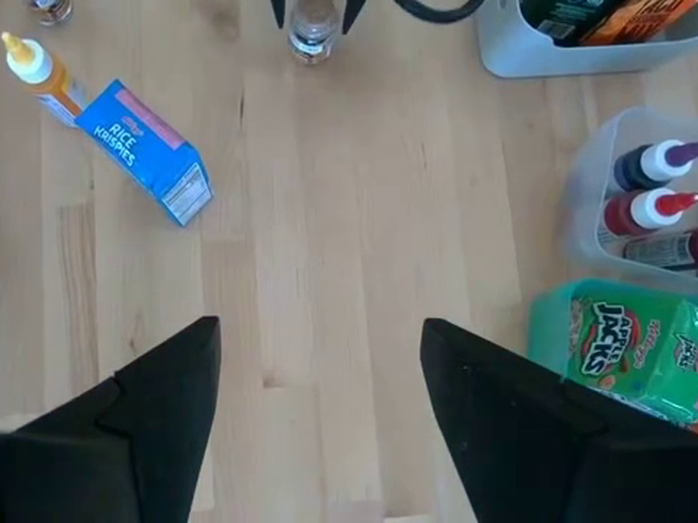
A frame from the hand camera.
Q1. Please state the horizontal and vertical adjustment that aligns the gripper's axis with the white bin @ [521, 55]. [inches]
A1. right by 7.6 in, then up by 3.0 in

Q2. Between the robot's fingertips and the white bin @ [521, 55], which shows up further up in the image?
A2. the white bin @ [521, 55]

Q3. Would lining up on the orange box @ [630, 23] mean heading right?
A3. yes

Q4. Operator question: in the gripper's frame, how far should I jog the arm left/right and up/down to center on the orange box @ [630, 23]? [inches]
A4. right by 10.9 in, then up by 4.0 in

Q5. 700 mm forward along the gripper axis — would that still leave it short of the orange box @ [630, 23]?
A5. no

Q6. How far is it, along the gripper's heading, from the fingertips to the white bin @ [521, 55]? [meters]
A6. 0.342 m

